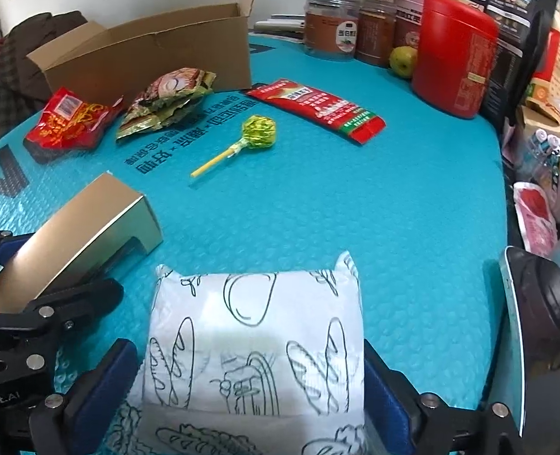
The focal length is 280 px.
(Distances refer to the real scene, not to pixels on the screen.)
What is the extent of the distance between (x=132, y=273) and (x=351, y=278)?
0.113 meters

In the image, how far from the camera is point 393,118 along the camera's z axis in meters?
0.254

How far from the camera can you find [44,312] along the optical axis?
0.250 ft

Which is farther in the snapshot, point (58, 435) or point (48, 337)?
point (48, 337)

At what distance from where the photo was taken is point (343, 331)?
0.284ft

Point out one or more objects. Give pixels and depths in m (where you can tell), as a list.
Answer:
- white bread packet (254,360): 0.080 m
- open cardboard box (157,52): 0.217 m
- teal tabletop (383,224): 0.163 m
- red packet (73,117)

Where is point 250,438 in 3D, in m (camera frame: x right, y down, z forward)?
(-0.007, 0.066, 0.069)

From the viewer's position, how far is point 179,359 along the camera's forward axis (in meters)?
0.081

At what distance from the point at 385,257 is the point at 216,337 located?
0.103 m

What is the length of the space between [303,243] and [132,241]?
0.092 m

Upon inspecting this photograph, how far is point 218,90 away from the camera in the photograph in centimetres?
27.4

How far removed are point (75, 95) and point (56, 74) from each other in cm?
3.8

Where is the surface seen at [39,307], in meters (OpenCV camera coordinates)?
(-0.095, 0.029, 0.077)

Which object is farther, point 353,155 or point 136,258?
point 353,155

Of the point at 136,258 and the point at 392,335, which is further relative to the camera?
the point at 136,258

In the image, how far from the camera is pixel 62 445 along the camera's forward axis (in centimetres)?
3.4

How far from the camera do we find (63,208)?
0.121 meters

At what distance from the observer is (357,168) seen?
0.196m
